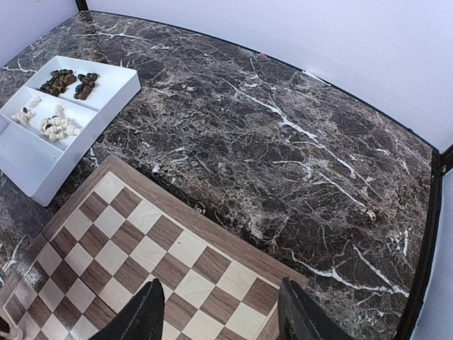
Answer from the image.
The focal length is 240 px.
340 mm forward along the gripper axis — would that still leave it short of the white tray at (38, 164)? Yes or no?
no
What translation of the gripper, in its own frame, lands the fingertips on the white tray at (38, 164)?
left by 294 mm; down by 41 mm; forward by 227 mm
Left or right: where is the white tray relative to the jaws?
left
